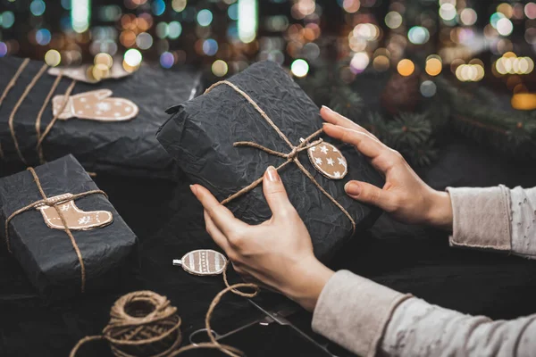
From one end to the other, the black wrapped gift box at pixel (245, 165) is roughly 21 cm.
Between the black wrapped gift box at pixel (245, 165) and the gingerbread mitten ornament at pixel (95, 106), the lens is nearest to the black wrapped gift box.
Physically, the gingerbread mitten ornament at pixel (95, 106) is about 11 cm in length.
